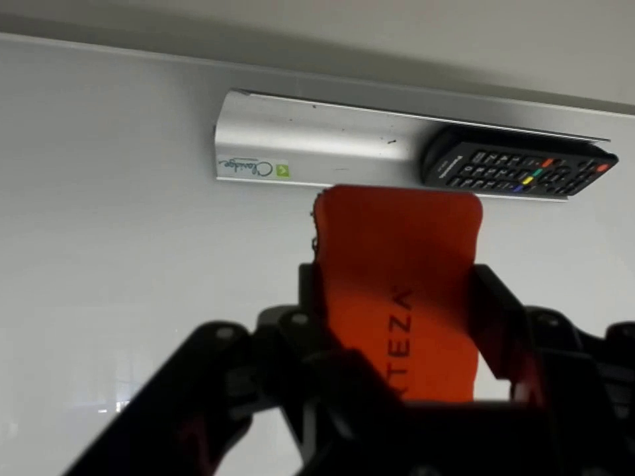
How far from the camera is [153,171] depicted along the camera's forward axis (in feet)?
1.00

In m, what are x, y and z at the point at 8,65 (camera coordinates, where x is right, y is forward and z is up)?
(-0.185, 0.285, 0.103)

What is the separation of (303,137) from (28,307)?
7.65 inches

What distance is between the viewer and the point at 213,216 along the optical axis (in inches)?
12.45

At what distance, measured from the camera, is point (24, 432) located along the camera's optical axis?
25.8 centimetres

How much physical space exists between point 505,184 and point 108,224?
289mm

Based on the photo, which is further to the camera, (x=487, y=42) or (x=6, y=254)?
(x=487, y=42)

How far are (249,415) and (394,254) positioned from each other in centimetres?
6.9

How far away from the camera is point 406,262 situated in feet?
0.52

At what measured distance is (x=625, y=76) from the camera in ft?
1.74

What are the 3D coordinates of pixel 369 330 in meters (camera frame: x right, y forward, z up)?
(0.016, 0.155, -0.030)

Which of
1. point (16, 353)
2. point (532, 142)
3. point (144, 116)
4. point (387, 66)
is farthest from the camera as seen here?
point (387, 66)

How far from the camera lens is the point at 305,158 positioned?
33.0 centimetres

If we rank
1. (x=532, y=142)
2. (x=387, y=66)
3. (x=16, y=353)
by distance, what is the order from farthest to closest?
(x=387, y=66) → (x=532, y=142) → (x=16, y=353)

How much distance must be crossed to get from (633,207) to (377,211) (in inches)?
17.57

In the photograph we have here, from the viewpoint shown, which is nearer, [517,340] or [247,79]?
[517,340]

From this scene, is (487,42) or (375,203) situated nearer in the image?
(375,203)

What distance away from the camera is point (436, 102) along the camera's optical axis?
0.41m

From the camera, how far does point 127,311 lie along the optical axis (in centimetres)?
29.0

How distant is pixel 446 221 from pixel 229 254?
18.6 cm

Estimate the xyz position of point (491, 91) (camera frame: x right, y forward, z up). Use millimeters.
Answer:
(166, 473, 141)

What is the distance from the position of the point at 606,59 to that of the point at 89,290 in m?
0.54

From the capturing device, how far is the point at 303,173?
0.33 m
